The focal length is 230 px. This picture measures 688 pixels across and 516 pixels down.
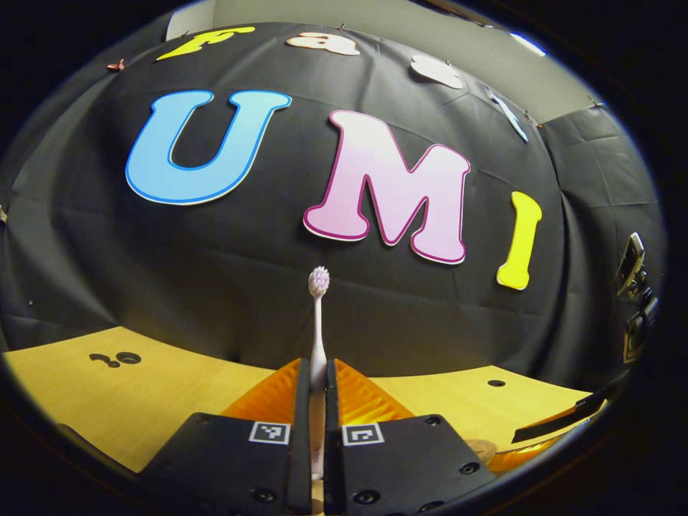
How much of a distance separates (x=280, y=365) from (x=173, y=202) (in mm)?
407

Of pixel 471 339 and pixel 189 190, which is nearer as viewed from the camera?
pixel 189 190

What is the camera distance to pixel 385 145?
1.328 feet

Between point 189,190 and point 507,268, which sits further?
point 507,268

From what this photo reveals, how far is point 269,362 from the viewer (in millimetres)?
397

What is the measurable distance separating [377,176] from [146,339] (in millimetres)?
616

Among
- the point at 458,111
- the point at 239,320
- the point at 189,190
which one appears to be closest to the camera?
the point at 189,190

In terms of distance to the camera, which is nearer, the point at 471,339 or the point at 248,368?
the point at 248,368

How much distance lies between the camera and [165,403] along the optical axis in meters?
0.175

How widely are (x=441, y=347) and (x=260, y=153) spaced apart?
604 mm

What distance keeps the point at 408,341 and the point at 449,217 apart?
31.2cm

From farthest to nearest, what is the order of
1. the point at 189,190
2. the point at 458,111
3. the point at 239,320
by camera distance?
1. the point at 458,111
2. the point at 239,320
3. the point at 189,190

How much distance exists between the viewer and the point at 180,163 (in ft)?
0.981

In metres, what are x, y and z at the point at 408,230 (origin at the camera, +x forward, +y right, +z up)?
(0.425, 0.125, 0.060)

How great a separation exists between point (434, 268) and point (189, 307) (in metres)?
0.489

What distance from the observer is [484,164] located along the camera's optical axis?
1.574 feet

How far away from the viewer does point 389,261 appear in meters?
0.421

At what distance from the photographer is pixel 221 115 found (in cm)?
31.2

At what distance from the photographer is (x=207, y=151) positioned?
31.2 centimetres

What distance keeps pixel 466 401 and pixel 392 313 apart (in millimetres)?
290

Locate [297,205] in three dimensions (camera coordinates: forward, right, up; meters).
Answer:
(0.371, -0.077, 0.101)

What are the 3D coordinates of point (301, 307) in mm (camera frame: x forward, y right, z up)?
(394, -75, -99)

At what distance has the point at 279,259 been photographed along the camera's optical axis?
0.373 meters
